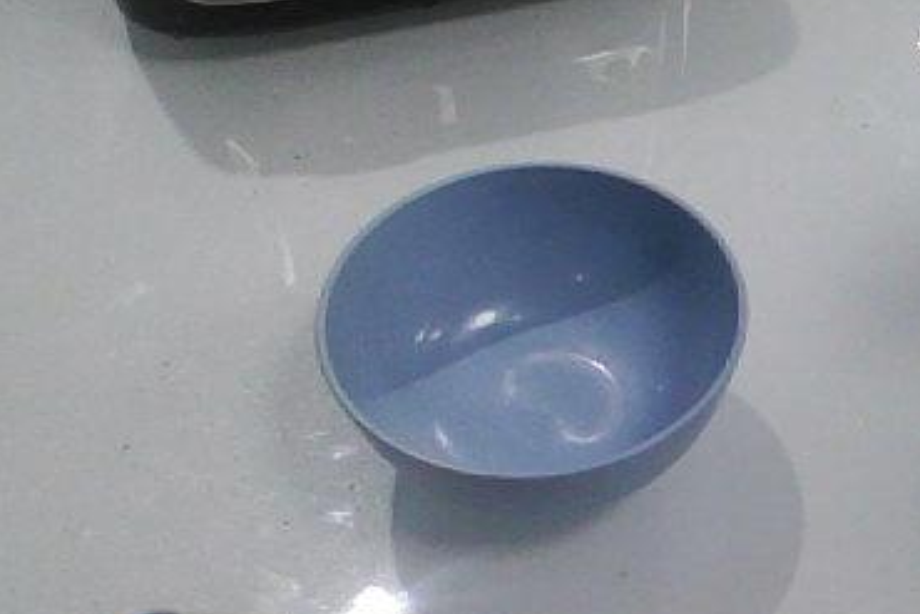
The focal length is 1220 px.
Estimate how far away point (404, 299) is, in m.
0.421
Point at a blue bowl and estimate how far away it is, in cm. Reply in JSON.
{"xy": [535, 319], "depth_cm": 44.4}
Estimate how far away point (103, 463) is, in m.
0.420
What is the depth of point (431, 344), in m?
0.432
